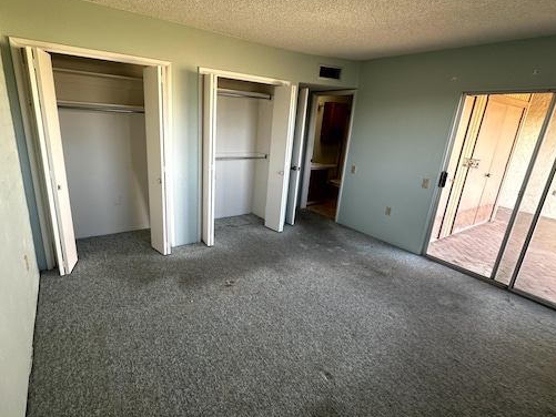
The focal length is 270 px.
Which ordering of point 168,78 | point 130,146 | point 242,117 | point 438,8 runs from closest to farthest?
1. point 438,8
2. point 168,78
3. point 130,146
4. point 242,117

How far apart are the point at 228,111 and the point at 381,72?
2.30 m

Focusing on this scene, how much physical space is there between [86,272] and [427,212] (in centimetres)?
415

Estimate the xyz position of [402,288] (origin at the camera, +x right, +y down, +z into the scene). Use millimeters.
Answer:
(1299, 861, 3127)

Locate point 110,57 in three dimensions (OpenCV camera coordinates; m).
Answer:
(-1.65, -1.48, 2.50)

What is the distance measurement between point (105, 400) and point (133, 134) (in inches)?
116

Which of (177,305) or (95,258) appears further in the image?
(95,258)

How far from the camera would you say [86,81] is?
9.57 ft

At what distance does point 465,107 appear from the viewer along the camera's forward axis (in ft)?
11.8

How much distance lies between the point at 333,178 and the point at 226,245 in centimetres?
379

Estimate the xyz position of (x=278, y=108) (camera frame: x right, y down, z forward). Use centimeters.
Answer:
(-3, -145, 396)

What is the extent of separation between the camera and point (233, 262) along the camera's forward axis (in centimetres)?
326

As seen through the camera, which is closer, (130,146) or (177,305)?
(177,305)

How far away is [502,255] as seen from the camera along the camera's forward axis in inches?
135

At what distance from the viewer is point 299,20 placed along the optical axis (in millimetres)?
2669

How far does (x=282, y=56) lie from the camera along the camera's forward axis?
147 inches

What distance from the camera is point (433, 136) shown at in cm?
371

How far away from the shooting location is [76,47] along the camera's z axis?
231 cm

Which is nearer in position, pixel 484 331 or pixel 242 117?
pixel 484 331

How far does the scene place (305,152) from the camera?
4998mm

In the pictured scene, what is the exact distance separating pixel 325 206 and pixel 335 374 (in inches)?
166

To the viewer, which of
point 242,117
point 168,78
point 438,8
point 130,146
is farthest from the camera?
point 242,117

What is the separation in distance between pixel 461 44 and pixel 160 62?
330cm
